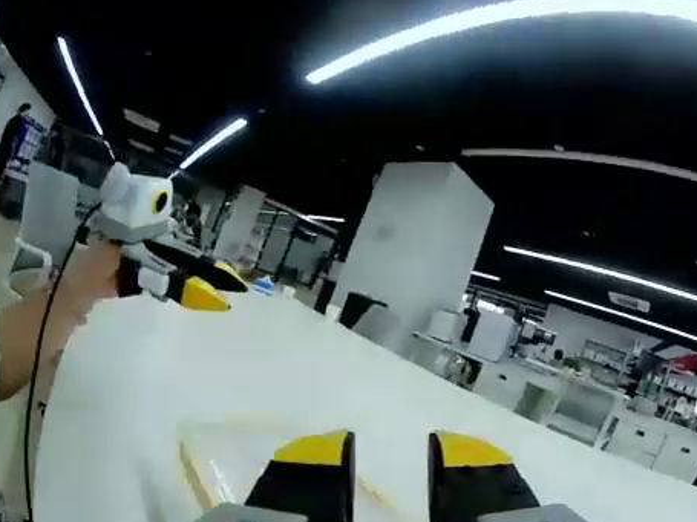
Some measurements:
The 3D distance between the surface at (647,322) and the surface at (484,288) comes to 318 cm.
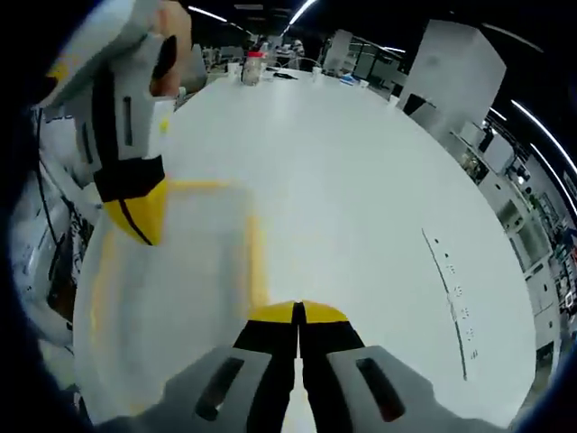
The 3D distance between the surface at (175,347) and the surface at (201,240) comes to 13 cm.
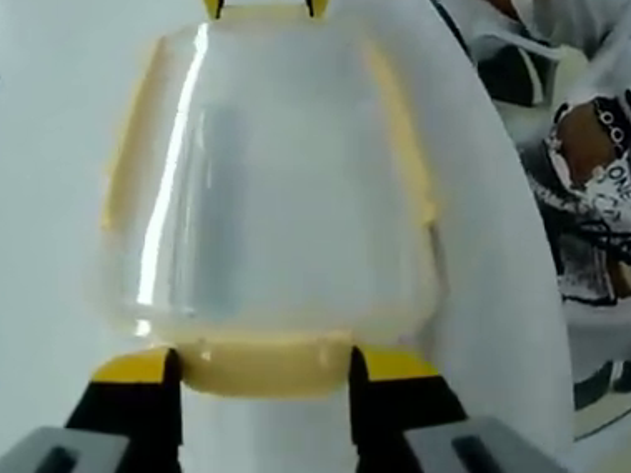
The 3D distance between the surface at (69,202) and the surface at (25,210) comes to 4 cm.
